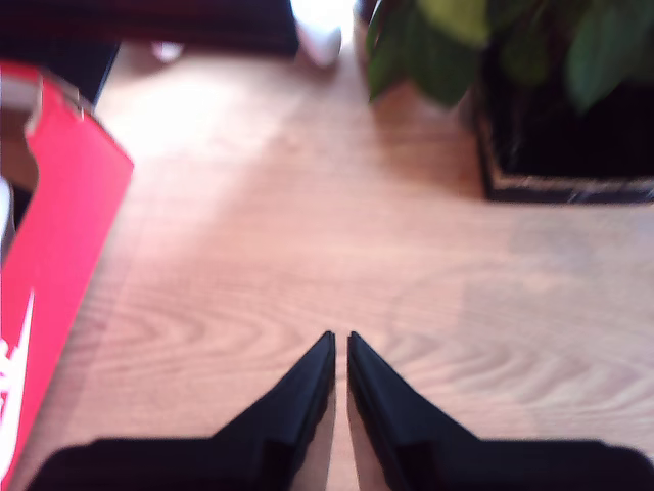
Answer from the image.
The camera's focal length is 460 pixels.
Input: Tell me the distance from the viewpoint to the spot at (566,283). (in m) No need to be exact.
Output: approx. 0.31 metres
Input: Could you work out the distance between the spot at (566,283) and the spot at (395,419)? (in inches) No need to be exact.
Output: approx. 10 inches
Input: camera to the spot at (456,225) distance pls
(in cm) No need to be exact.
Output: approx. 33 centimetres
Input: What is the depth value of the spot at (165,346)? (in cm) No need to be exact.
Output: approx. 31 centimetres
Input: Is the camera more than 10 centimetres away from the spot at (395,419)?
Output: nope
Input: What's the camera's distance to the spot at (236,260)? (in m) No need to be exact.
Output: approx. 0.33 metres
